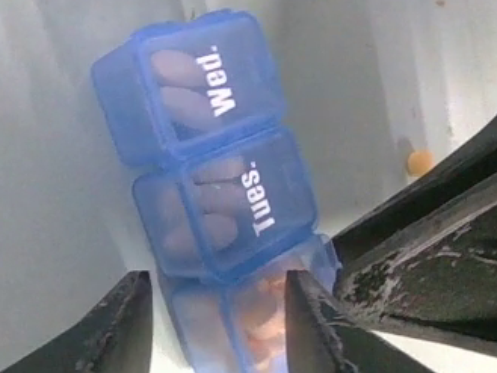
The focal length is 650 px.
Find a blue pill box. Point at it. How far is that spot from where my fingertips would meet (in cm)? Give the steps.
Where the fingertips would meet: pixel (218, 291), depth ~ 14.9 cm
Blue pill box: pixel (186, 79), depth ~ 14.0 cm
Forward = object depth - fingertip depth = 14.0 - 14.9 = -0.9 cm
Right of the fingertips ~ -0.7 cm
Down from the fingertips ~ -4.7 cm
Distance = sqrt(forward**2 + right**2 + down**2) = sqrt((-0.9)**2 + (-0.7)**2 + (-4.7)**2) = 4.8 cm
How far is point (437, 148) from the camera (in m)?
0.246
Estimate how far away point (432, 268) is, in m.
0.153
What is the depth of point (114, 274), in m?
0.152
